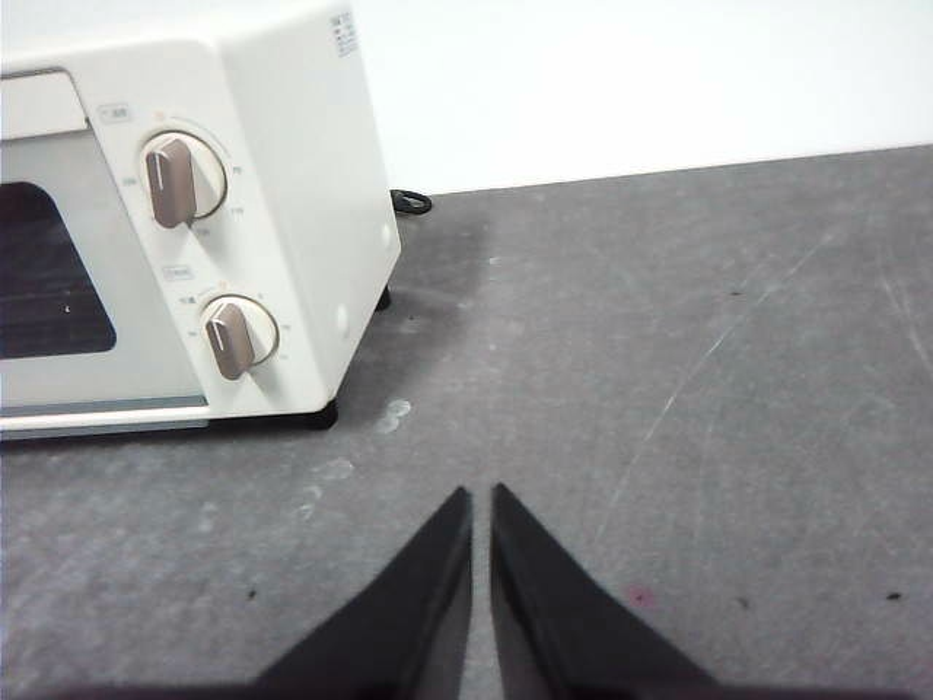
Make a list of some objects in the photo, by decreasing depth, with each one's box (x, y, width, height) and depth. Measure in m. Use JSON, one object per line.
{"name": "black power cord", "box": [391, 190, 42, 26], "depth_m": 0.671}
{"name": "white toaster oven", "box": [0, 0, 399, 439], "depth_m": 0.285}

